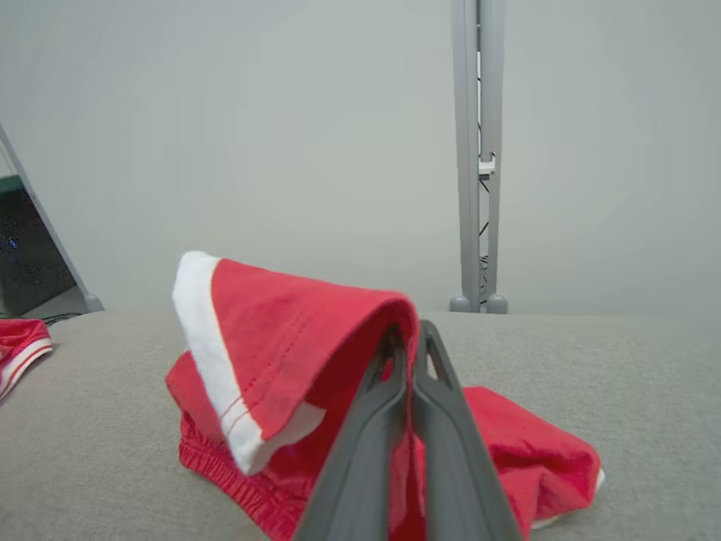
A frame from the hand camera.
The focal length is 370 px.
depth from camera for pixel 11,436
The depth is 13.3 in.
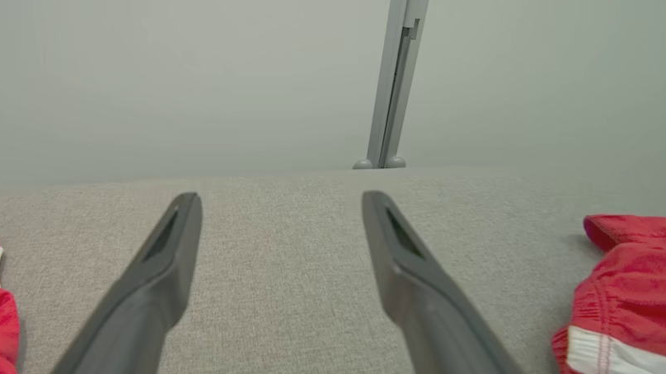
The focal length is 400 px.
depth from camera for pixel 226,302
The depth is 10.6 in.
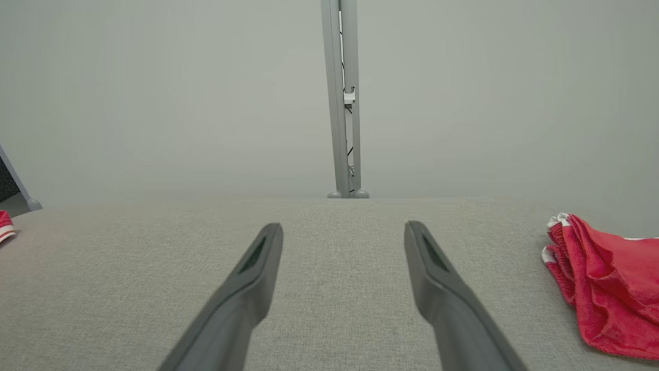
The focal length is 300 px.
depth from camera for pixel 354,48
The depth is 26.5 in.
